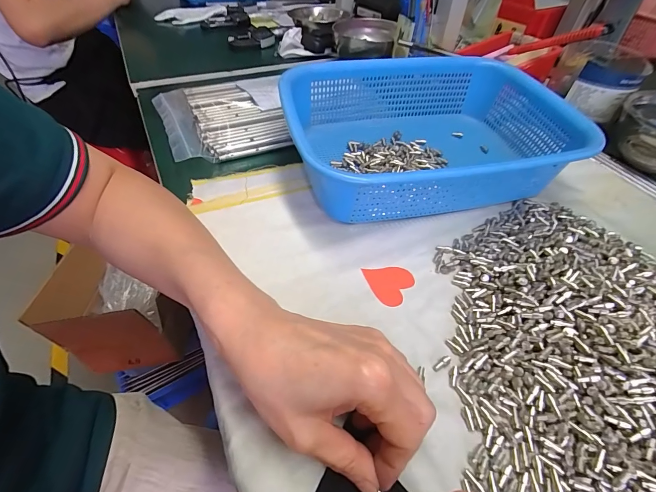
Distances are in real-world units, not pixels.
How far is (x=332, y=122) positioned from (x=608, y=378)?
356 millimetres

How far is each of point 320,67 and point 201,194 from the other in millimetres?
190

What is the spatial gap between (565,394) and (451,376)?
0.066 meters

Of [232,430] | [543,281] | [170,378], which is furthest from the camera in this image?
[170,378]

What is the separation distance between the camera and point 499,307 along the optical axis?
0.808 ft

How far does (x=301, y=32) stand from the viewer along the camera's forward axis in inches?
24.40

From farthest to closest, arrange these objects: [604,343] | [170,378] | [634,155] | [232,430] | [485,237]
[170,378] > [634,155] > [485,237] > [604,343] > [232,430]

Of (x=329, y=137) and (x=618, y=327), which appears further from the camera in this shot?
(x=329, y=137)

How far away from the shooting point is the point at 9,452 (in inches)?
10.13

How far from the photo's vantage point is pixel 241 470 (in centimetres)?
17.8

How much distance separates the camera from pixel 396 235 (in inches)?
11.92

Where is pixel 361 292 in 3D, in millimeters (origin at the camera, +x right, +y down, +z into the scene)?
(26, 37, 257)

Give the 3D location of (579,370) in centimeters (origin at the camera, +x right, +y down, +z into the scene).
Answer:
(15.8, 7.8, 20.7)

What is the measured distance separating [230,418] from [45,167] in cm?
19.6

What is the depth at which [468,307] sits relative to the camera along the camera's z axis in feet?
0.824

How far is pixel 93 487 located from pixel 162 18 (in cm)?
87.8

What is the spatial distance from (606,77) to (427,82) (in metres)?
0.211

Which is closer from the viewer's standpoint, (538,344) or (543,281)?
(538,344)

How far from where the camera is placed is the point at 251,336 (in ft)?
0.551

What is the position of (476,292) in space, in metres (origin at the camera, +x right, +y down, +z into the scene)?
(0.117, 0.037, 0.259)

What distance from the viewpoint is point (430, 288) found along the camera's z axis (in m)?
0.265

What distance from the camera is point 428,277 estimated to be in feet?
0.899

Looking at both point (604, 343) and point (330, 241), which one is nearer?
point (604, 343)
